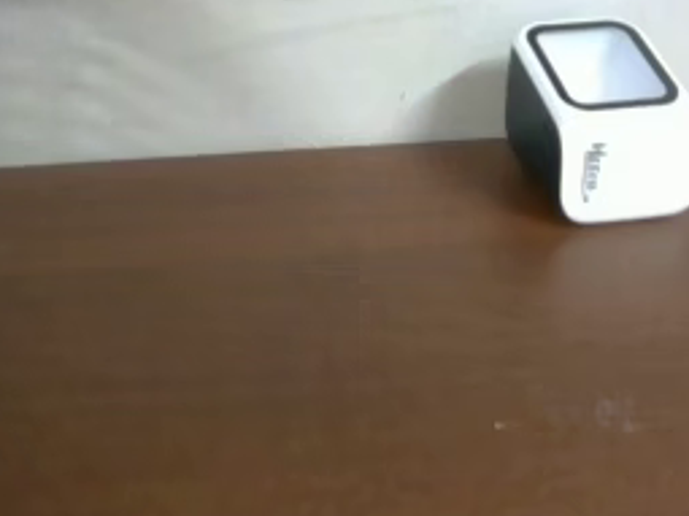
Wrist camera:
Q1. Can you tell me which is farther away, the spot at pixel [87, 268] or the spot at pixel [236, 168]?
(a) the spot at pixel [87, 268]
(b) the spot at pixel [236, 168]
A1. b

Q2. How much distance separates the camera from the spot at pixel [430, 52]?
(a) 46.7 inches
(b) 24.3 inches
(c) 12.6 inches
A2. b

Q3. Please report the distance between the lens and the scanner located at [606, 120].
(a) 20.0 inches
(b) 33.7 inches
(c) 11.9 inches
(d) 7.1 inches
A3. a

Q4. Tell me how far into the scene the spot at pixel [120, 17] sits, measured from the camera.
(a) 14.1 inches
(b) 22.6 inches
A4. b

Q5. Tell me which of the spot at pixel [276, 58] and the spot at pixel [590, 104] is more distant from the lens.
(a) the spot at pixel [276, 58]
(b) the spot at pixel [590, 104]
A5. a

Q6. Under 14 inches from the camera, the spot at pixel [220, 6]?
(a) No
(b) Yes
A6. a

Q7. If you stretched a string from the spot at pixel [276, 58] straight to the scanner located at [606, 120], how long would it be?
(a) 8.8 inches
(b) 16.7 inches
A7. a

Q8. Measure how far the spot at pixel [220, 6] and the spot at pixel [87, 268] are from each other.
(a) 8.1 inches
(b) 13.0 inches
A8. a

